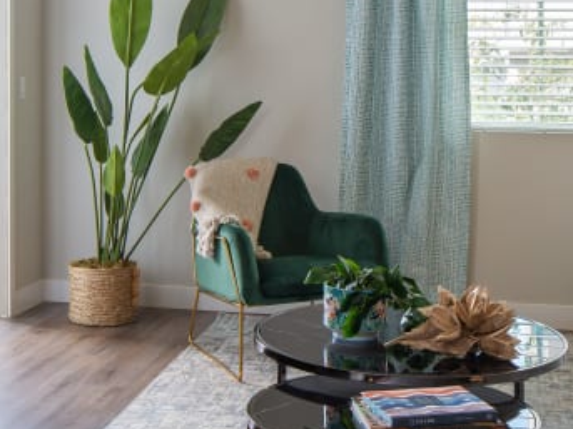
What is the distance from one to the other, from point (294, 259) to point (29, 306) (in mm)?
1562

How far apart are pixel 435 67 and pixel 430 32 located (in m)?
0.15

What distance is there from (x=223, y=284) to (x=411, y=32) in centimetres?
145

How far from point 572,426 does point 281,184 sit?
1.78 meters

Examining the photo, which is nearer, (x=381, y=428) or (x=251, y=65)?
(x=381, y=428)

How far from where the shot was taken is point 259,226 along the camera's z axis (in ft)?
17.1

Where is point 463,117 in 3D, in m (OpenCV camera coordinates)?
(0.77, -0.42, 5.45)

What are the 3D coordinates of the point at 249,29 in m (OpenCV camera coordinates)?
(-0.17, -0.84, 5.70)

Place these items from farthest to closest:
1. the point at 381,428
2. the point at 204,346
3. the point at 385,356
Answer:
the point at 204,346
the point at 385,356
the point at 381,428

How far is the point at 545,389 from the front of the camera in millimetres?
4501

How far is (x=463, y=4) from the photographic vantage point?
17.8 ft

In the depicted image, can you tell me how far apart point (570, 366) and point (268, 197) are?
1.40 metres

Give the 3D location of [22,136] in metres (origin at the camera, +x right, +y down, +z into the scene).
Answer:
(-1.20, -0.36, 5.73)

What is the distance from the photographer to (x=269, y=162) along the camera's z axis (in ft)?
17.4

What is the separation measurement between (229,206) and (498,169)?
1.23 meters

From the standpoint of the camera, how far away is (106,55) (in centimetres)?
586

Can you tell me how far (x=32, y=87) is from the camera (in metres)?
5.81

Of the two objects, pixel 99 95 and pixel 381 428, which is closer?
pixel 381 428

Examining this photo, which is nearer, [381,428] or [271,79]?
[381,428]

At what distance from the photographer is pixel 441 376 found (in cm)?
297

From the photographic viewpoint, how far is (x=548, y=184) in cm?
547

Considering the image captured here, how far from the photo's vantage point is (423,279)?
5.52 meters

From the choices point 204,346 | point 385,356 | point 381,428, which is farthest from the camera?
point 204,346
